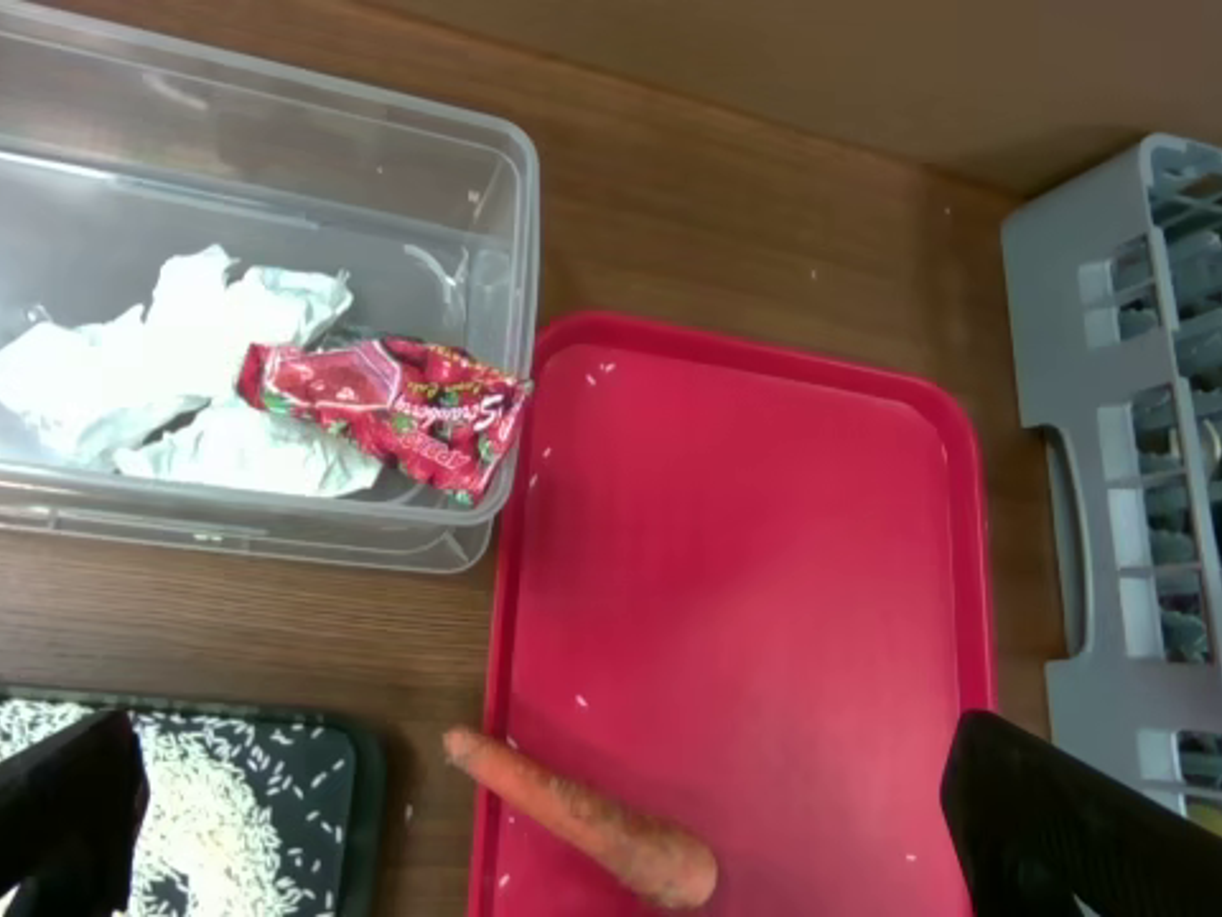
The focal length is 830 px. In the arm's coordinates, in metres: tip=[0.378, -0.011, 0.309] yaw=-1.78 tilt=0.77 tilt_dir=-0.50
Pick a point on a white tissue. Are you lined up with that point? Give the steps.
White tissue: pixel (253, 449)
Where the gripper would land if lowered vertically: (369, 703)
Error right in the picture ≈ -0.062 m
Error up in the picture ≈ 0.114 m
Picture right, in the arm's axes = (cos(yaw), sin(yaw)) = (cos(-1.78), sin(-1.78)) = (-0.208, -0.978)
Picture up, in the arm's axes = (-sin(yaw), cos(yaw)) = (0.978, -0.208)
Move = error right · picture right + error up · picture up = -0.062 · (-0.208, -0.978) + 0.114 · (0.978, -0.208) = (0.124, 0.037) m
Target = tip + move = (0.378, -0.011) + (0.124, 0.037) = (0.502, 0.026) m
Distance to move = √(0.124² + 0.037²) = 0.129 m
Lined up (within 0.02 m)? 0.129 ≥ 0.02, so no
